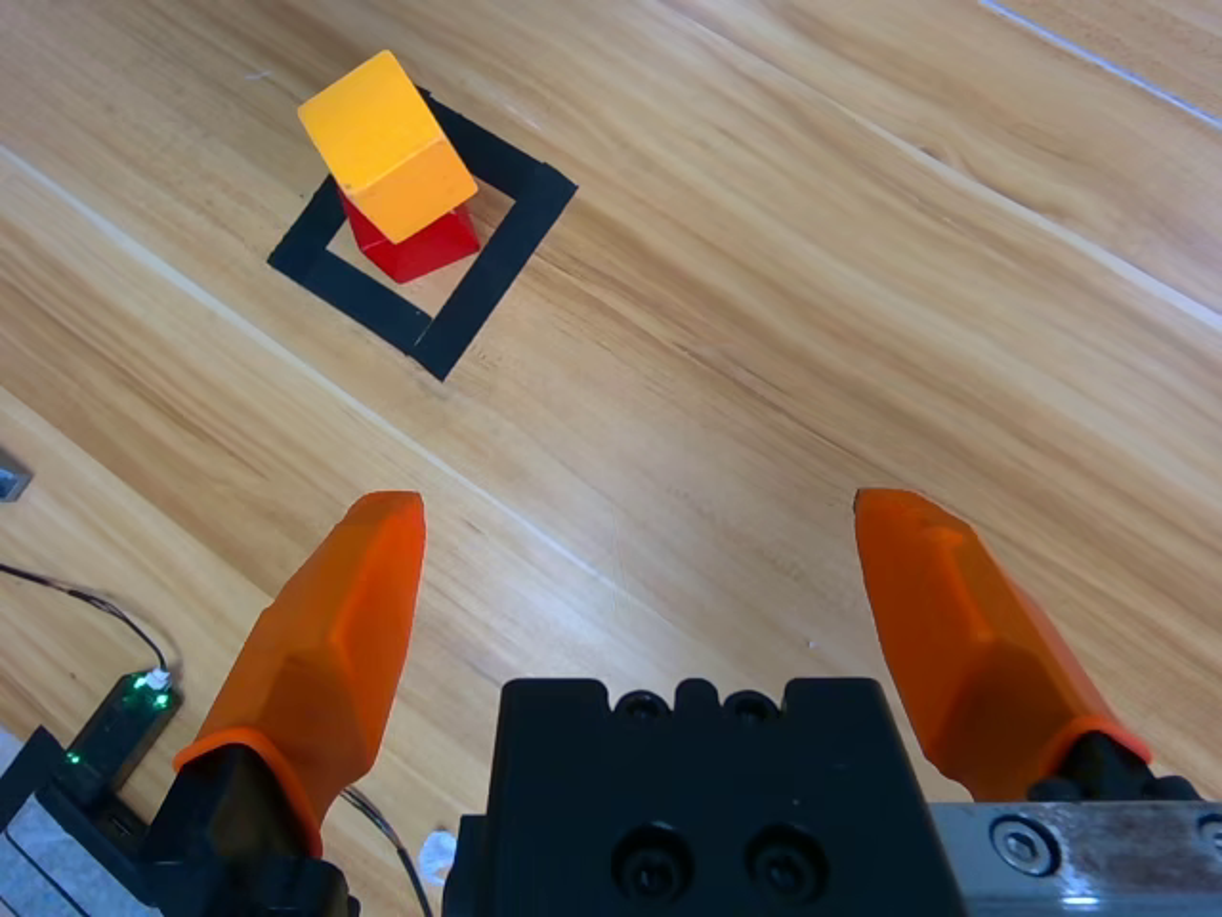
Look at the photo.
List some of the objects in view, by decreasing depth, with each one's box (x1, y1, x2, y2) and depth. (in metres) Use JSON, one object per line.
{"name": "black tape square", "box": [267, 90, 577, 380], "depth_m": 0.323}
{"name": "red cube", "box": [340, 195, 479, 283], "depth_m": 0.307}
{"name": "orange cube", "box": [298, 52, 477, 243], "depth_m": 0.246}

